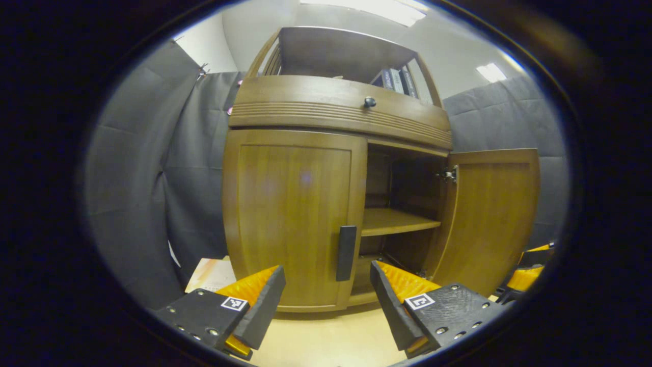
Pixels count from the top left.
Q1. Where in the image do you see a brown wooden shoe cabinet, and how far from the camera (in centimeters)? Format: JSON
A1. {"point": [336, 109], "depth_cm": 32.1}

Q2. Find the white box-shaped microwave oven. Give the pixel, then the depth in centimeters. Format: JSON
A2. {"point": null, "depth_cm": null}

